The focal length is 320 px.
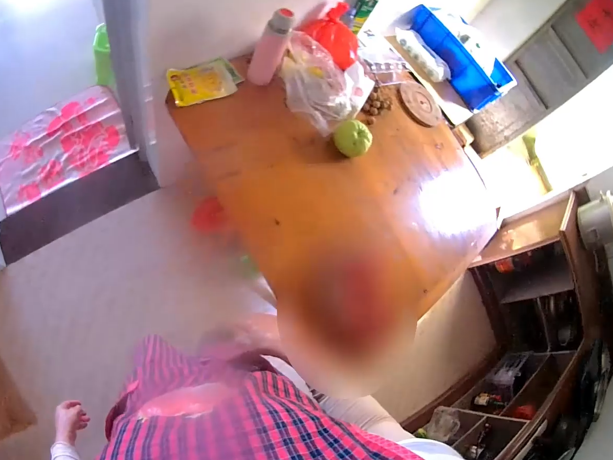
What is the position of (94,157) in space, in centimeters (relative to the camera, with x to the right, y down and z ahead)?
(-97.0, -34.6, 123.7)

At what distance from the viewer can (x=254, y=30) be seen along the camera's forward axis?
0.719m

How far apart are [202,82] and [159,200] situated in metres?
0.740

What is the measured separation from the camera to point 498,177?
2140mm

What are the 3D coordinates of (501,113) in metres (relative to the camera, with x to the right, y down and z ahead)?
(1.388, -0.756, 1.815)

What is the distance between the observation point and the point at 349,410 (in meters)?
0.411

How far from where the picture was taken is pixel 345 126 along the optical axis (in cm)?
76.9

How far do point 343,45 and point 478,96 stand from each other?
27.20 inches

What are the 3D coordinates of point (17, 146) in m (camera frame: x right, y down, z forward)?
(-1.346, -0.414, 1.038)

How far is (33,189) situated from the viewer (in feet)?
3.518

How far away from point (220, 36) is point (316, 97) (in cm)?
29.1

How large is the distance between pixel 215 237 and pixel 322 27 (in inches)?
34.26

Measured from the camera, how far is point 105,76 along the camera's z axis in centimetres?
126.6

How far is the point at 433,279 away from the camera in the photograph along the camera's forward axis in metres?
0.845

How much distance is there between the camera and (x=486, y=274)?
5.980ft

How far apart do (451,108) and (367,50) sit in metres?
0.398

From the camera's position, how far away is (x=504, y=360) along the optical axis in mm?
1678
